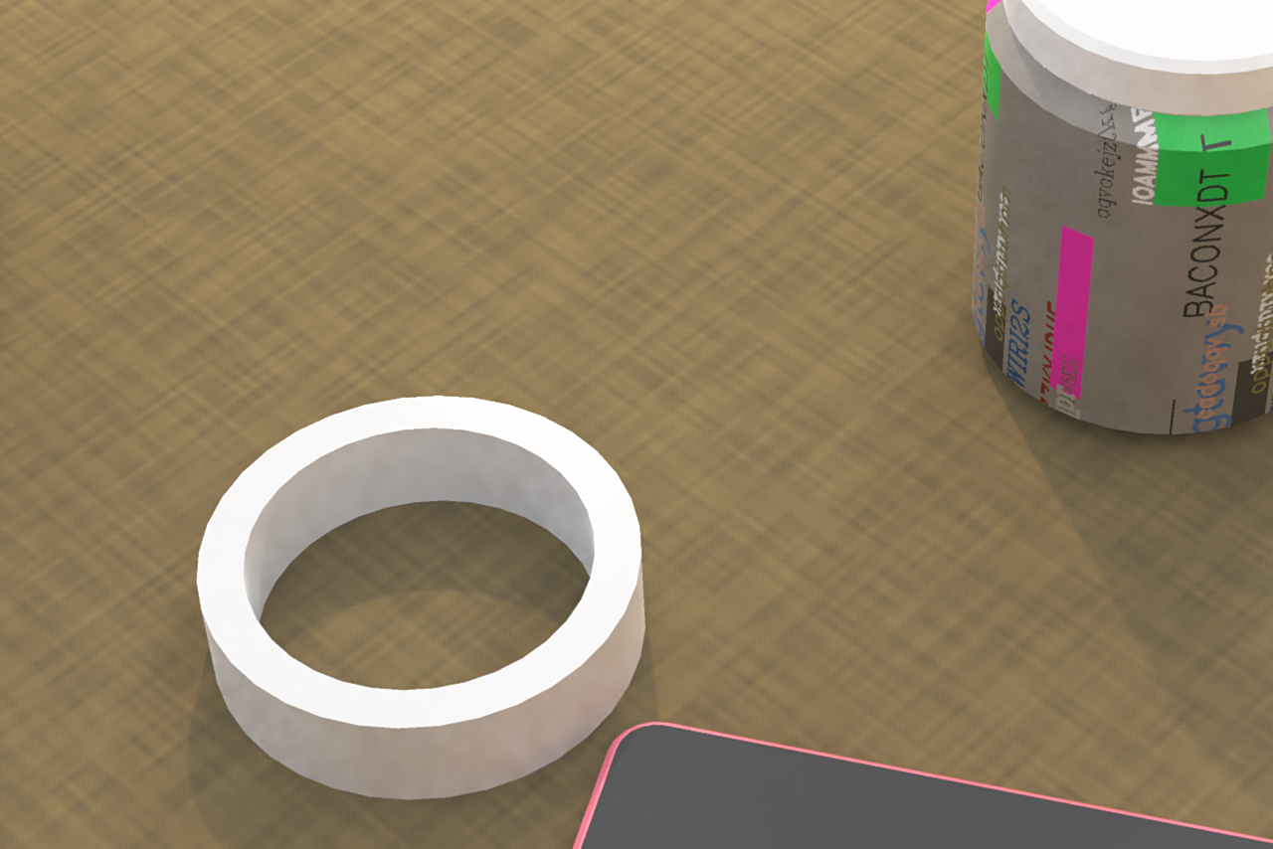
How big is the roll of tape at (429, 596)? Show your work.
True size ≈ 9.4 cm
Edges: (201, 610), (641, 585)
Size in the image = √((641 − 201)² + (610 − 585)²) = 441 px
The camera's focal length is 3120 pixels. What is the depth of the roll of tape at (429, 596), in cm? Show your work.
Distance = focal length × true size ÷ size in the image = 3120 × 9.4 ÷ 441 = 66.5 cm
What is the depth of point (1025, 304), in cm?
70.6
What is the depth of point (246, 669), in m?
0.650
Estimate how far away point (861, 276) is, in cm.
76.2
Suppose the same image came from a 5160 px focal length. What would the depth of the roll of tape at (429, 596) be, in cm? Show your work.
Distance = focal length × true size ÷ size in the image = 5160 × 9.4 ÷ 441 = 110.0 cm
